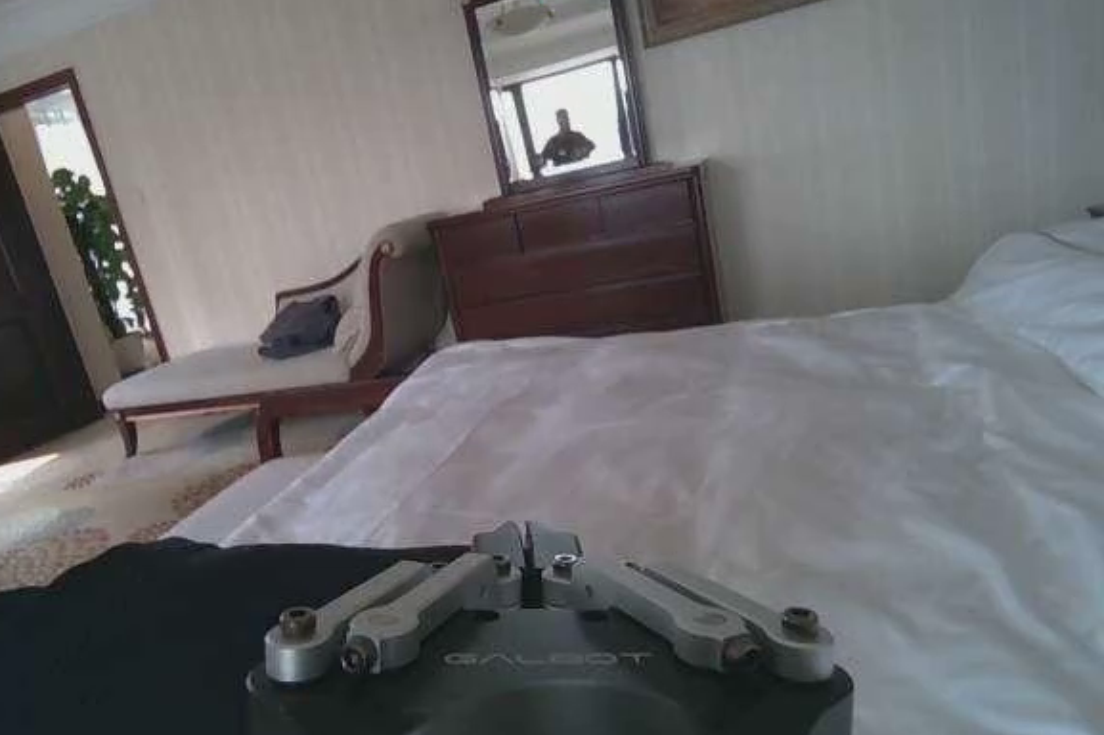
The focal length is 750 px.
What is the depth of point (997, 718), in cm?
48.8
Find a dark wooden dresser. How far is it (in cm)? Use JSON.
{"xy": [611, 253], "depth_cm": 306.0}
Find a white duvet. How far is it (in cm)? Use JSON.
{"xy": [890, 471], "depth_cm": 79.6}
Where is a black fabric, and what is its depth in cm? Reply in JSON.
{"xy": [305, 328], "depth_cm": 354.5}
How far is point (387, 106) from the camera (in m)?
3.673
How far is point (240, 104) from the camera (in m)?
3.917
